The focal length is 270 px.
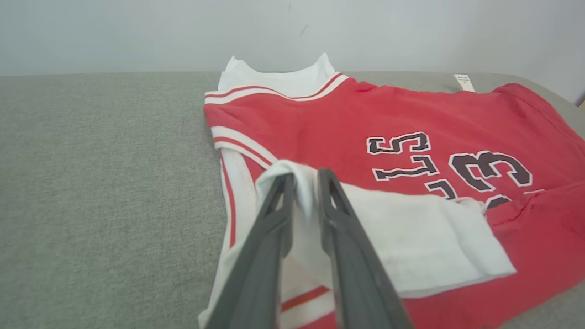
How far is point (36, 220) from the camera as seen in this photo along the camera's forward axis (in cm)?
14.1

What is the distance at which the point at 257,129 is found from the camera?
0.206 meters

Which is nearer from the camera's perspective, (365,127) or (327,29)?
(365,127)

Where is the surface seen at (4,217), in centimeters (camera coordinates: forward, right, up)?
(13.8, -15.9, -2.9)

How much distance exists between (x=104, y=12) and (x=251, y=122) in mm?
341

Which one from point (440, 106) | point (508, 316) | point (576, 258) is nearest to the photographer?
point (508, 316)

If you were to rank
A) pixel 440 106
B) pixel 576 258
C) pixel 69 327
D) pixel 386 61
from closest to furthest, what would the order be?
pixel 69 327 < pixel 576 258 < pixel 440 106 < pixel 386 61

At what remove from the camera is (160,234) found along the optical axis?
14.9cm

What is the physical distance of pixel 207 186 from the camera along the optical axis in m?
0.178

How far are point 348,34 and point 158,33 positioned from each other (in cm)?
33.8

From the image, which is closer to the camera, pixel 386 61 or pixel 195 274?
pixel 195 274

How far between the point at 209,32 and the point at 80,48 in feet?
0.629

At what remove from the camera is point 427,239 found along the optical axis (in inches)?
5.25

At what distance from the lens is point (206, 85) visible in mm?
288

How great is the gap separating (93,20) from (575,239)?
0.609 m

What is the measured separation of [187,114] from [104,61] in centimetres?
29.3

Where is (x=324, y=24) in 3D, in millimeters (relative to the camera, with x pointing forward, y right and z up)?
(486, 59, 259)

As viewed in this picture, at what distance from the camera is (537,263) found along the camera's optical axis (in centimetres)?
18.1

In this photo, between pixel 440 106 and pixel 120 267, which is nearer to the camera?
pixel 120 267

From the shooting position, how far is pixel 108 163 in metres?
0.178

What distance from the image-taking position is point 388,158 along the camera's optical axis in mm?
233

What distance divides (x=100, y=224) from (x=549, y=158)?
422 millimetres

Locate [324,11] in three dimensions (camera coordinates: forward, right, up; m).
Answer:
(0.471, 0.058, 0.275)
